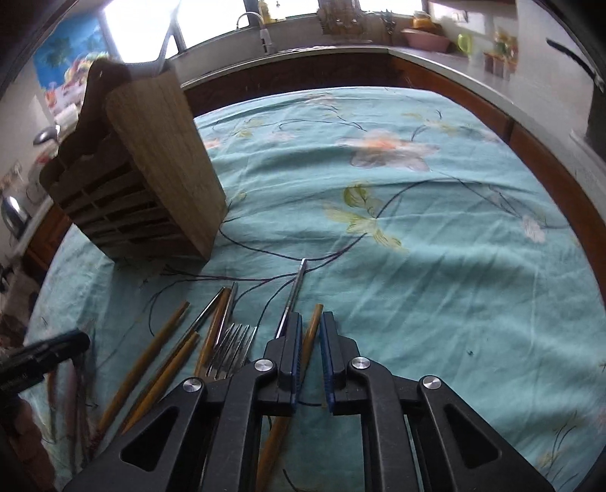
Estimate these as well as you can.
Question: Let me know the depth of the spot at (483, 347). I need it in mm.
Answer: Somewhere near 96 millimeters.

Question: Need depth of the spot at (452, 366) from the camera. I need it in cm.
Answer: It's about 9.6 centimeters away.

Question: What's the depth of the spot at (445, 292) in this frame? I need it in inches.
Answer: Approximately 4.7 inches.

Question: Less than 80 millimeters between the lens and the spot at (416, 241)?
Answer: no

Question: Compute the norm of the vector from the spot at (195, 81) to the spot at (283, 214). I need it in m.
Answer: Roughly 1.306 meters in a straight line.

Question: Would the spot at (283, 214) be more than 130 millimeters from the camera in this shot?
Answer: yes

